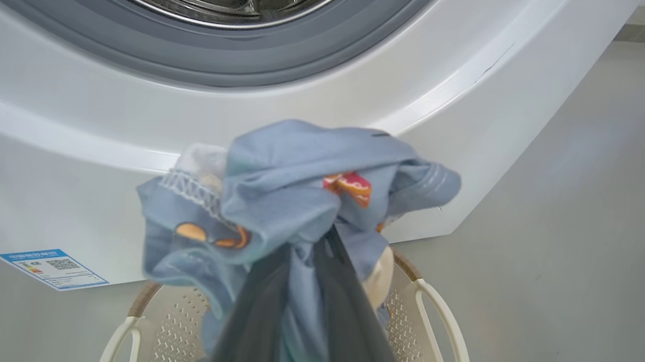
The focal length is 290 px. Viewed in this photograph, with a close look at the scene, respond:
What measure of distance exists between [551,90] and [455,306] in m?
0.30

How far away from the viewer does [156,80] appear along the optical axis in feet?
0.61

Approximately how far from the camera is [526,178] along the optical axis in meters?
0.59

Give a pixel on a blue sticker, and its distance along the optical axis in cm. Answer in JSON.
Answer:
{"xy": [52, 268], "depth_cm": 30.3}

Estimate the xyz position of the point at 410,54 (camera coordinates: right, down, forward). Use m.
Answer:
(0.066, -0.094, 0.213)

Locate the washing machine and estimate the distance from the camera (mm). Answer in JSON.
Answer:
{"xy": [55, 171], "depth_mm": 201}

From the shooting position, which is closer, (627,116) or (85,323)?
(85,323)

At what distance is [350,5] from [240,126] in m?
0.12

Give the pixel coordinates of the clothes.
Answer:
[287,188]

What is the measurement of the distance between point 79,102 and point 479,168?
0.37 metres

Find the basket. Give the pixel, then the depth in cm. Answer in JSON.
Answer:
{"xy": [408, 327], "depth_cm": 29.9}

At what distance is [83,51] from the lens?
6.32 inches

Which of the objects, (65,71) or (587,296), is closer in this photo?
(65,71)

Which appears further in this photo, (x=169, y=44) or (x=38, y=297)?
(x=38, y=297)

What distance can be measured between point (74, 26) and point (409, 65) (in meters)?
0.22

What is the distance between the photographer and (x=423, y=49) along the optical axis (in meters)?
0.21

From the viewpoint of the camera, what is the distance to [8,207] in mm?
218

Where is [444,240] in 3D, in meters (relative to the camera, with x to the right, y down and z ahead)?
(0.198, 0.097, 0.474)

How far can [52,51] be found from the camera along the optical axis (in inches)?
6.10

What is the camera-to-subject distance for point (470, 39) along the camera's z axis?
0.21 m

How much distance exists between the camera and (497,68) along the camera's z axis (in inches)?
8.63
